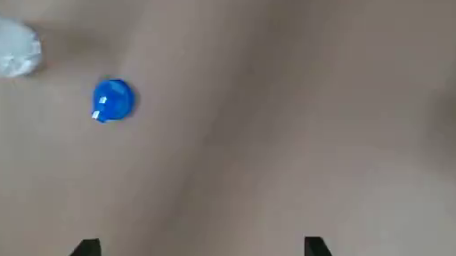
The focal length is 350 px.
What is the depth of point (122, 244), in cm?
56.4
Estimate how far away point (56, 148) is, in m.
0.563
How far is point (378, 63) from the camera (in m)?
0.467
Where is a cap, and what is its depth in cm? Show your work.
Position in the image: (111, 100)
Edge pixels: (92, 101), (135, 101)
Span in pixels = 135 - 92 = 43 px
True span ≈ 6.4 cm
Distance = focal length · true span / span in pixels = 350 · 6.4 / 43 = 52.1 cm
